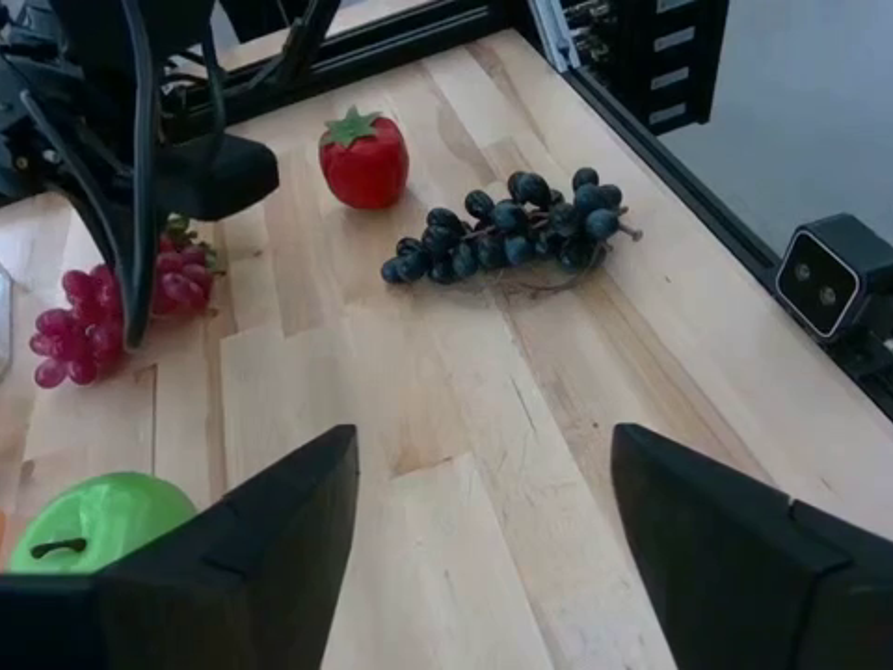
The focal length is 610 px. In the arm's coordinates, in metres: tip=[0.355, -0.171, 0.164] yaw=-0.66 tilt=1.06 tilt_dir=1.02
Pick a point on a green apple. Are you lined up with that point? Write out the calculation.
Green apple: at (119, 509)
Going straight down, the gripper lands at: (542, 664)
Gap right in the picture ≈ -0.167 m
Gap up in the picture ≈ 0.052 m
Picture right, in the arm's axes = (cos(yaw), sin(yaw)) = (cos(-0.66), sin(-0.66)) = (0.790, -0.613)
Picture up, in the arm's axes = (-sin(yaw), cos(yaw)) = (0.613, 0.790)
Move = gap right × picture right + gap up × picture up = -0.167 × (0.790, -0.613) + 0.052 × (0.613, 0.790) = (-0.100, 0.143) m
Goal = tip + move = (0.355, -0.171) + (-0.100, 0.143) = (0.255, -0.028) m
Distance to move = √((-0.100)² + 0.143²) = 0.174 m
Lined up (within 0.02 m)? 0.174 ≥ 0.02, so no
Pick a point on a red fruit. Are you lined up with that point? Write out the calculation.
Red fruit: at (363, 149)
Going straight down, the gripper lands at: (542, 664)
Gap right in the picture ≈ -0.082 m
Gap up in the picture ≈ 0.307 m
Picture right, in the arm's axes = (cos(yaw), sin(yaw)) = (cos(-0.66), sin(-0.66)) = (0.790, -0.613)
Picture up, in the arm's axes = (-sin(yaw), cos(yaw)) = (0.613, 0.790)
Move = gap right × picture right + gap up × picture up = -0.082 × (0.790, -0.613) + 0.307 × (0.613, 0.790) = (0.123, 0.293) m
Goal = tip + move = (0.355, -0.171) + (0.123, 0.293) = (0.478, 0.122) m
Distance to move = √(0.123² + 0.293²) = 0.318 m
Lined up (within 0.02 m)? 0.318 ≥ 0.02, so no
